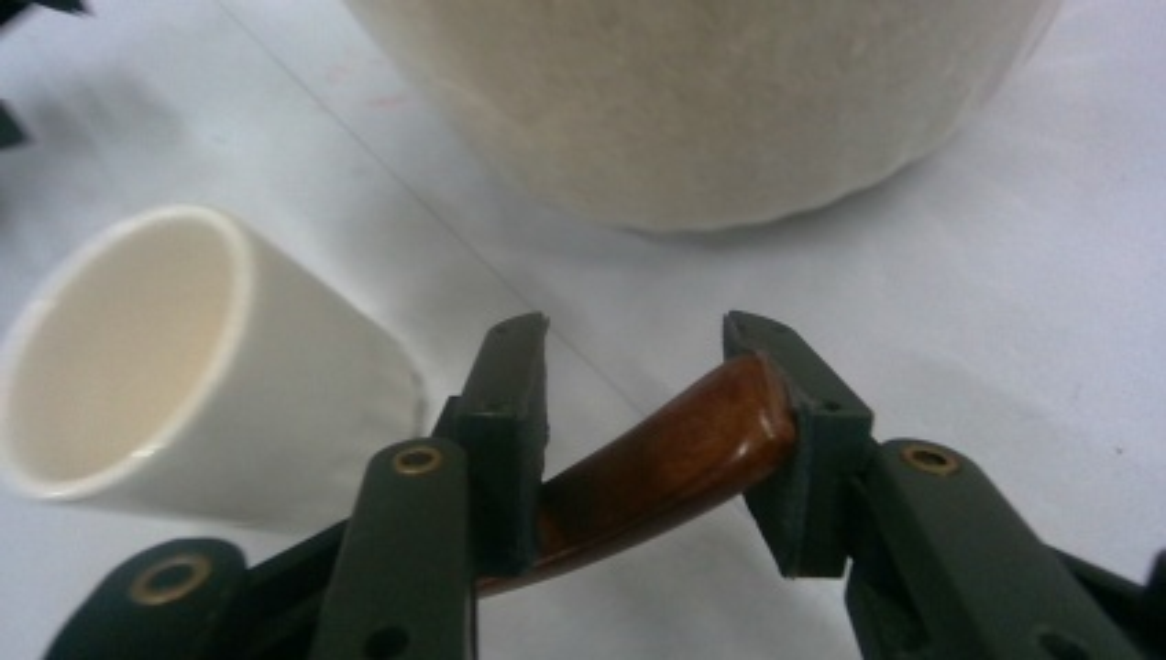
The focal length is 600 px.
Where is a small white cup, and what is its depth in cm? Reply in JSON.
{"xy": [207, 391], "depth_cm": 10.5}
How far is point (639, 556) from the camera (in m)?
0.137
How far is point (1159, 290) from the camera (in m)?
0.128
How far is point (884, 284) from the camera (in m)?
0.146
